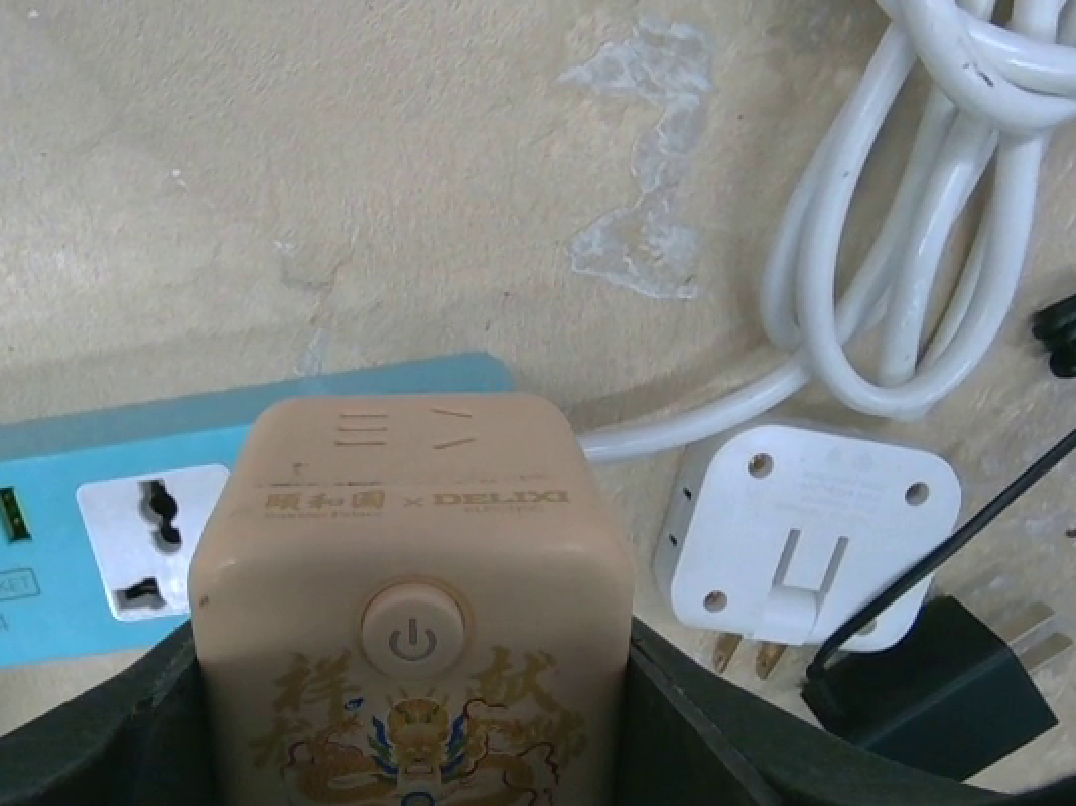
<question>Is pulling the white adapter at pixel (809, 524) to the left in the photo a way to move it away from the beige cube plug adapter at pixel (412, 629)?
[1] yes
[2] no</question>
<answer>2</answer>
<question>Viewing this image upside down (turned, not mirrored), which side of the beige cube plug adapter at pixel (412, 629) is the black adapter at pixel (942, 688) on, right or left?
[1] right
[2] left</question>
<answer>2</answer>
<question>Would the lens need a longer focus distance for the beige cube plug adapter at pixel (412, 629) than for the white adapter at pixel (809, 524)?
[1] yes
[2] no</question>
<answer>2</answer>
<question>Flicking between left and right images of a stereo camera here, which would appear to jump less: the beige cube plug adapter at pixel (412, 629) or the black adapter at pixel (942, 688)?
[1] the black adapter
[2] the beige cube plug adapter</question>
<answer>1</answer>
